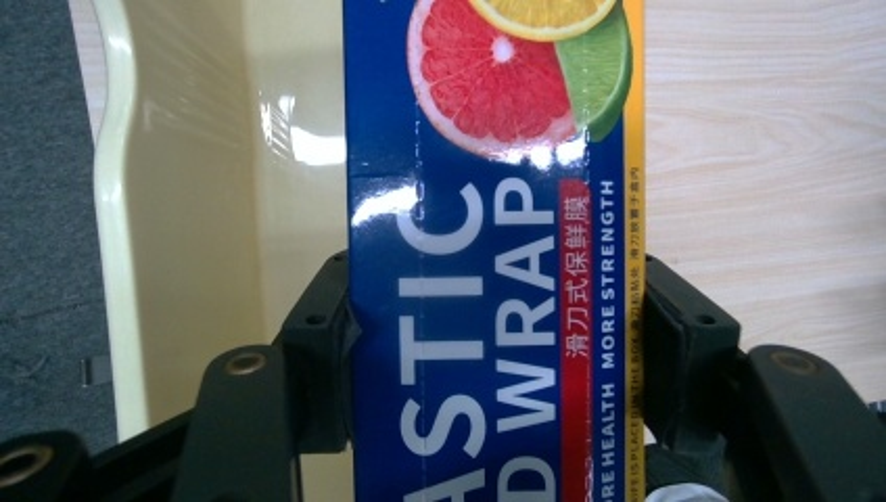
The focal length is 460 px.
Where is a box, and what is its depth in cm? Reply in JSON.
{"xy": [494, 93], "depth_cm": 8.1}
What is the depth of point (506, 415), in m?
0.082
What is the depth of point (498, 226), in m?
0.082
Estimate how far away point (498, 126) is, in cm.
8.2
